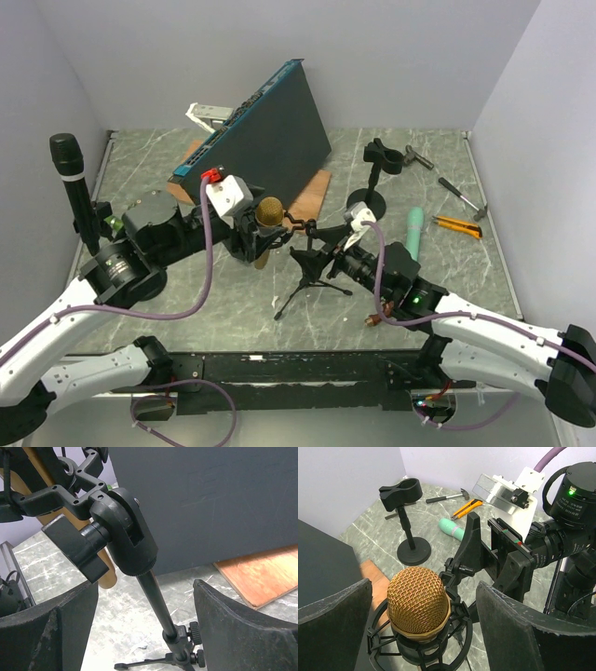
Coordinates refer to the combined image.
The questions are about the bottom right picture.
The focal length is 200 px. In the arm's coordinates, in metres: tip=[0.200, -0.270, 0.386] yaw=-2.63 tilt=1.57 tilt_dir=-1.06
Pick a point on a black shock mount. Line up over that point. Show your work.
Black shock mount: at (421, 645)
Spot straight below the gripper: (423, 584)
Offset right in the image ≈ -0.007 m
Offset up in the image ≈ -0.033 m
Image right, in the arm's axes = (cos(yaw), sin(yaw)) = (cos(-2.63), sin(-2.63)) = (-0.872, -0.490)
Image up, in the arm's axes = (-sin(yaw), cos(yaw)) = (0.490, -0.872)
Move = offset right * image right + offset up * image up = -0.007 * (-0.872, -0.490) + (-0.033) * (0.490, -0.872) = (-0.010, 0.032) m
New position = tip + move = (0.200, -0.270) + (-0.010, 0.032) = (0.190, -0.238) m
Length of the move = sqrt((-0.010)^2 + 0.032^2) = 0.034 m
Lined up before the move (within 0.02 m)? 0.034 >= 0.02, so no
